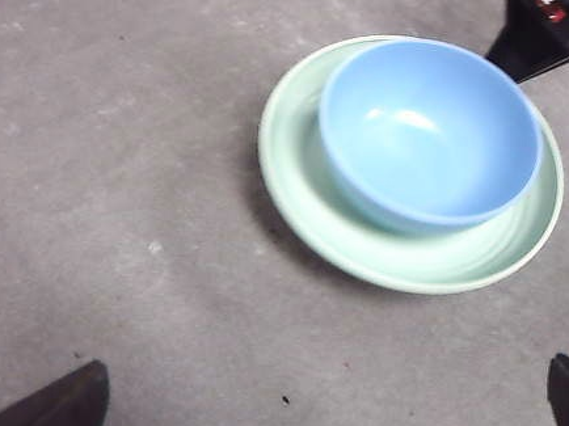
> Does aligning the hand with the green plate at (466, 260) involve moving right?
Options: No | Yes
Yes
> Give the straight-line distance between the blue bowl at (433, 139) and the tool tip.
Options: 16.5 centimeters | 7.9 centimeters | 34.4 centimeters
34.4 centimeters
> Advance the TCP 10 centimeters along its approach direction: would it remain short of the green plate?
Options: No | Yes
Yes
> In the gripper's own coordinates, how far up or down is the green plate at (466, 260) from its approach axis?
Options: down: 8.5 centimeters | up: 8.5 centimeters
down: 8.5 centimeters
